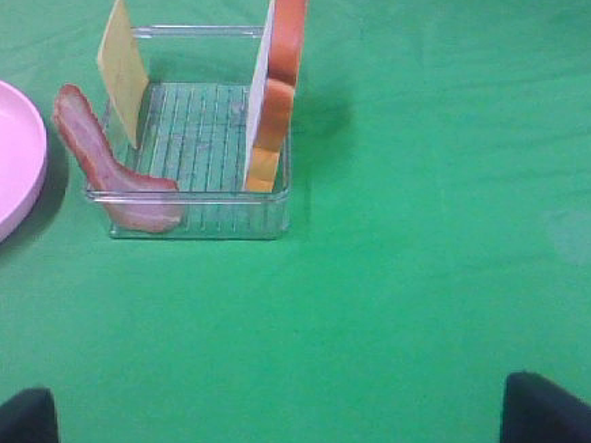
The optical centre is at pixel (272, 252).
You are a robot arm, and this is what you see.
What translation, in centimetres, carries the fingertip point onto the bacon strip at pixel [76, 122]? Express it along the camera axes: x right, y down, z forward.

(-12.1, -11.1, 30.3)

